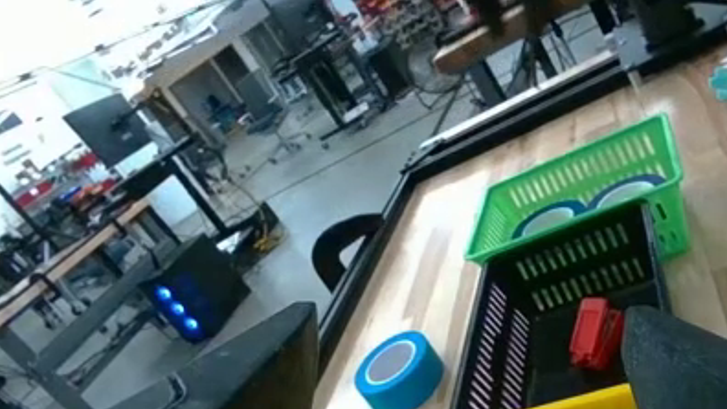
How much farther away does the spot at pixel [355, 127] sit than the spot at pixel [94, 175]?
79 cm
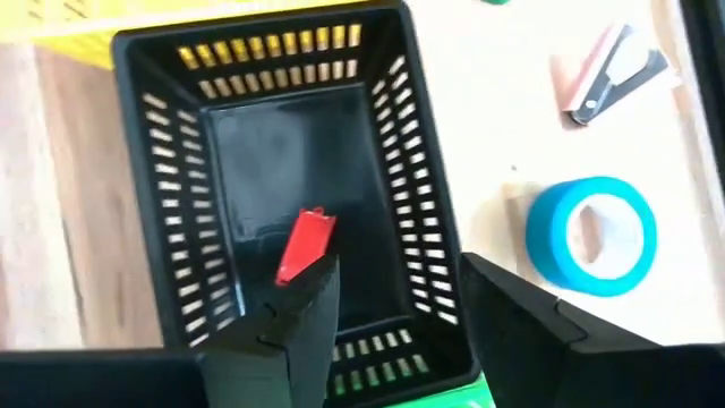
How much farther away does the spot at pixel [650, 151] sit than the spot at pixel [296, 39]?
7 cm
